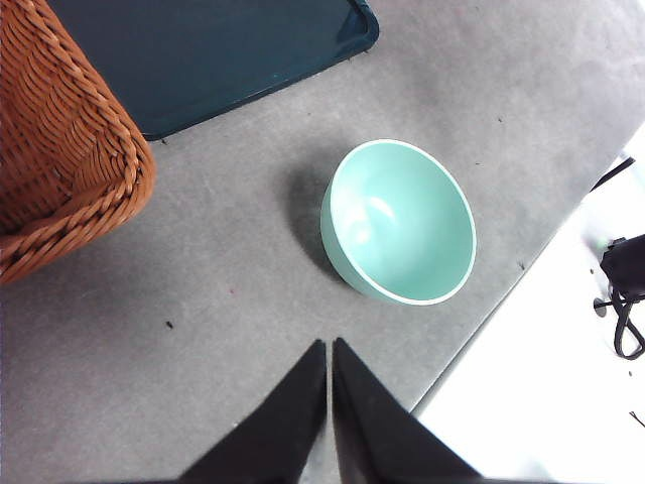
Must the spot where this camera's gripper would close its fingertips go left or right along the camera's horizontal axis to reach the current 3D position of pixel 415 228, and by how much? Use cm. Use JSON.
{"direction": "right", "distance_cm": 6.8}

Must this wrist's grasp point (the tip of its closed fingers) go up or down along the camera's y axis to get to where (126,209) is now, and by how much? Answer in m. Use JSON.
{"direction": "up", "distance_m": 0.046}

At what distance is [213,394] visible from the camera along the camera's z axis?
275mm

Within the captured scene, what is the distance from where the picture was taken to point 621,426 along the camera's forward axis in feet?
1.408

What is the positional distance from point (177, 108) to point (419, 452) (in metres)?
0.298

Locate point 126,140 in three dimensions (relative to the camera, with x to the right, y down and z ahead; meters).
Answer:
(-0.103, -0.051, 0.232)

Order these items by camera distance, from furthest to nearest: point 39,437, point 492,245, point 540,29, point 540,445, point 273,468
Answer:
point 540,29
point 492,245
point 540,445
point 39,437
point 273,468

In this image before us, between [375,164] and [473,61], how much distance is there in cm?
23.1

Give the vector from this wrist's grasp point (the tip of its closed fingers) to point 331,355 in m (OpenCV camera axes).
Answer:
(0.000, 0.049, 0.195)

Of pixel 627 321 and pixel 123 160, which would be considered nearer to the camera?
pixel 123 160

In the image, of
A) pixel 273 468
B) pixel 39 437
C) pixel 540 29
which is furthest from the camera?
pixel 540 29

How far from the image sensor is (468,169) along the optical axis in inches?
17.40

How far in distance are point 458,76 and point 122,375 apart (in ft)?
1.363

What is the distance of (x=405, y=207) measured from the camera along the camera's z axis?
374 millimetres

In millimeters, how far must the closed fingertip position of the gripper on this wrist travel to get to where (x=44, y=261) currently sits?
152

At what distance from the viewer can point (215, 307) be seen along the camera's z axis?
29.1cm

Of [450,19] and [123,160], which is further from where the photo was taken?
[450,19]

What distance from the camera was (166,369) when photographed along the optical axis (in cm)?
26.7

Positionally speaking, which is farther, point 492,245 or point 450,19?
point 450,19

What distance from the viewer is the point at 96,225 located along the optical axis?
8.50 inches

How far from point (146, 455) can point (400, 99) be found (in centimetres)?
34.8

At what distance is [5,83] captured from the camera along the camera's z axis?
254mm

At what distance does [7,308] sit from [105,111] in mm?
115

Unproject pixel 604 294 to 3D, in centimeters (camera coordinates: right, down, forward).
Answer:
(28.3, 5.4, 47.6)

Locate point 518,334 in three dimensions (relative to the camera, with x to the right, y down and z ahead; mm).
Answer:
(166, 81, 405)

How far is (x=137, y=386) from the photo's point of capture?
25.8cm

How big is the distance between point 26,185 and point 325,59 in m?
0.246
